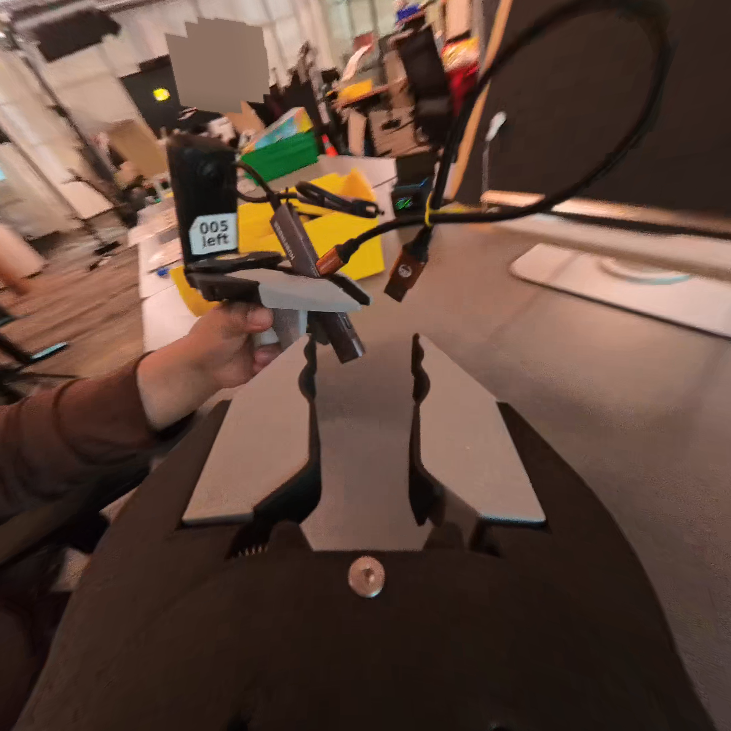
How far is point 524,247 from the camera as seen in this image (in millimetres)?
410

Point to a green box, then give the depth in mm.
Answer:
(281, 158), 1130 mm

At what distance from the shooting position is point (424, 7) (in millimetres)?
3924

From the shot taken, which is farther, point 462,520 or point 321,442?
point 321,442

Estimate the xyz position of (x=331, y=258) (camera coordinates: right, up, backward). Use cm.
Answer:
(-2.0, 6.4, -18.4)

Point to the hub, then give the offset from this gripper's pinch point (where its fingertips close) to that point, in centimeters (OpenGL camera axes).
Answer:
(294, 247), offset (-4.4, 6.0, -4.0)

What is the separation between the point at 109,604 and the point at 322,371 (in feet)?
0.96

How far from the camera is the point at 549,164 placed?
26.2cm

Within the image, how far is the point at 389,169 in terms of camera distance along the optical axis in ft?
2.77

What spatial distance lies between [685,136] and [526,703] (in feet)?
1.02

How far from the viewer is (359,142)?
12.574 ft

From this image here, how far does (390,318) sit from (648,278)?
0.852 ft

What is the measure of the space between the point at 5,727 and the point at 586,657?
1.276 ft

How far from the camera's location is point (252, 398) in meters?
0.09

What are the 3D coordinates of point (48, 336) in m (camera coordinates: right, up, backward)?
(-2.824, 0.256, -2.733)

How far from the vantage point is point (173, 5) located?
4661 millimetres

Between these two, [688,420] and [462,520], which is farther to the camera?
[688,420]

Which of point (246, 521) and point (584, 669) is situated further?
point (246, 521)

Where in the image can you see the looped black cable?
[593, 166]

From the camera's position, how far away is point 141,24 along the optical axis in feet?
15.02

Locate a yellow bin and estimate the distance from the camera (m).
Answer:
(366, 261), 0.438 m

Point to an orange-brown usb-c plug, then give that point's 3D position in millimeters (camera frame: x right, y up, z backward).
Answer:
[334, 259], at (-19, 63, -183)
